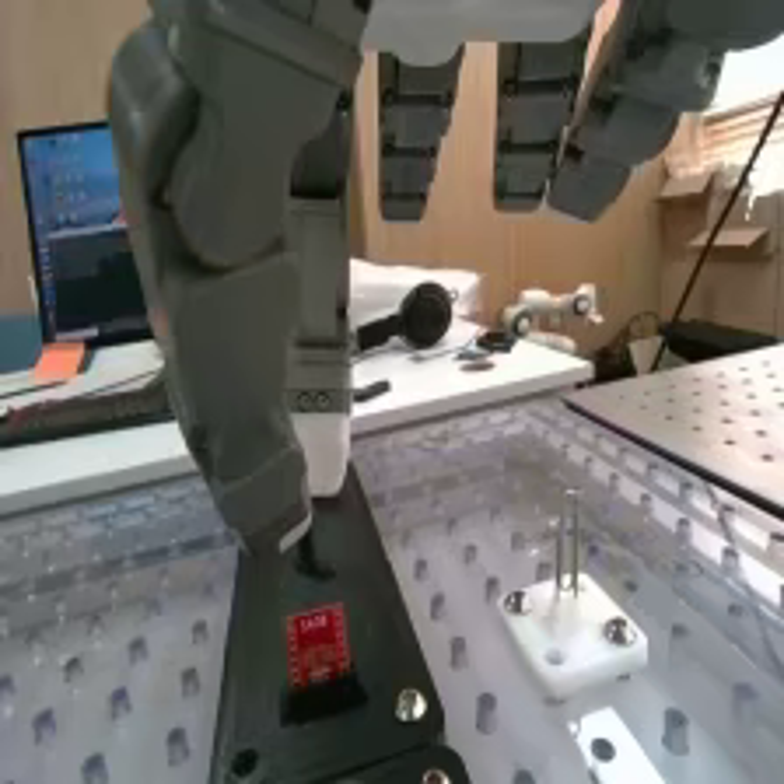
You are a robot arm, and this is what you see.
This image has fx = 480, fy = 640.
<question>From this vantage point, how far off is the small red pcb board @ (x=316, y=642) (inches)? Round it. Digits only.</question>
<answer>6</answer>
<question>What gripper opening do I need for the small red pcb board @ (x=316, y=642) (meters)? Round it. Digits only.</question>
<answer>0.02</answer>
